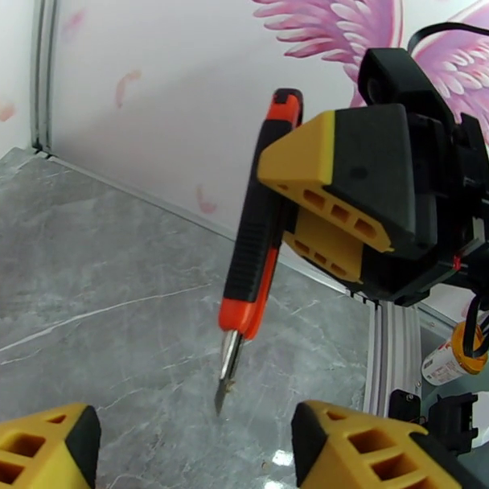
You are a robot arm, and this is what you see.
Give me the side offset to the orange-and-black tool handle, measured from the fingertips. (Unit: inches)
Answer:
Right by 0.9 inches.
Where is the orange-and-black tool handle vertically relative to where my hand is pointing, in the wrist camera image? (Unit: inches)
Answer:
Up by 1.0 inches.
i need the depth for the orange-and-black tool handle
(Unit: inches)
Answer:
~5.4 inches.
